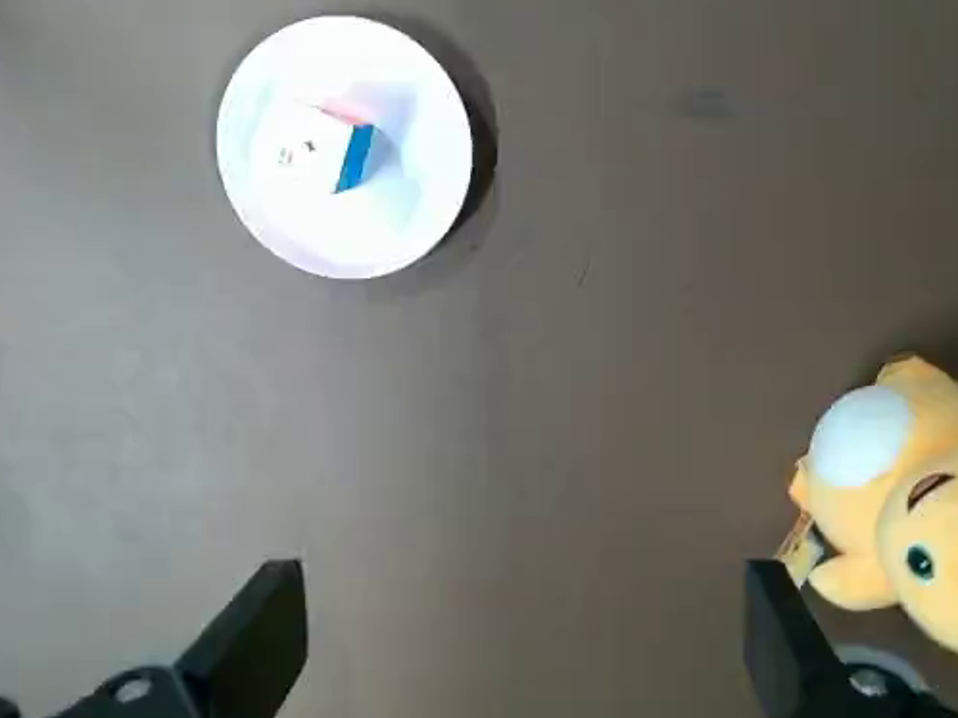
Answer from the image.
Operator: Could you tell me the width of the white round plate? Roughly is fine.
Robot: About 19cm
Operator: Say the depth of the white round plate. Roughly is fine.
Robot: About 55cm
